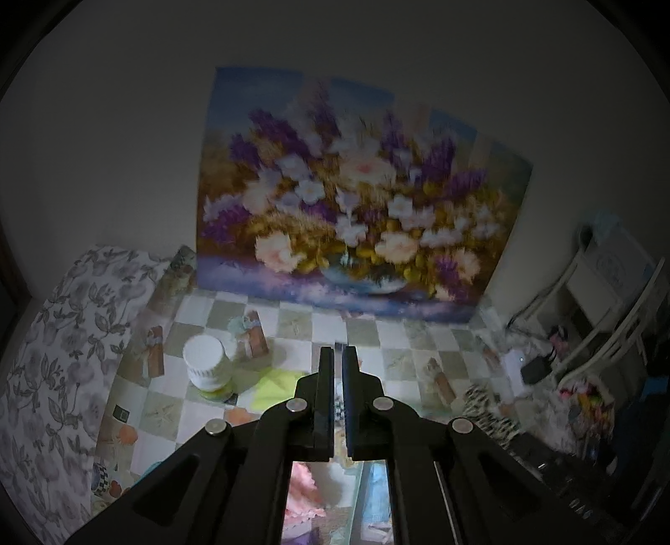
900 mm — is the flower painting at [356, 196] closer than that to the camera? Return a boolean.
True
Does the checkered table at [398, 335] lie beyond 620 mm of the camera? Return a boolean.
False
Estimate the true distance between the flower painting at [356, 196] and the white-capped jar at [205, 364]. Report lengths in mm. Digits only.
321
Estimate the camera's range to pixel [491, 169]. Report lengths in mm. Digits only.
368
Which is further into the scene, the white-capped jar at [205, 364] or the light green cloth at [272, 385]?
light green cloth
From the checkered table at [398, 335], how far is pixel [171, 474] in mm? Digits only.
474
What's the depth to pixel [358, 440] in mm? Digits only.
63
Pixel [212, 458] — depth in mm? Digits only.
48
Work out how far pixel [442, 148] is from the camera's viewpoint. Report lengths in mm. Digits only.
350
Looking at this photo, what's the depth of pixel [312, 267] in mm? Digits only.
448
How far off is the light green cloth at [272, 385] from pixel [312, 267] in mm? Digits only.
210
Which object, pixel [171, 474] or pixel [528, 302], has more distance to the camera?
pixel [528, 302]
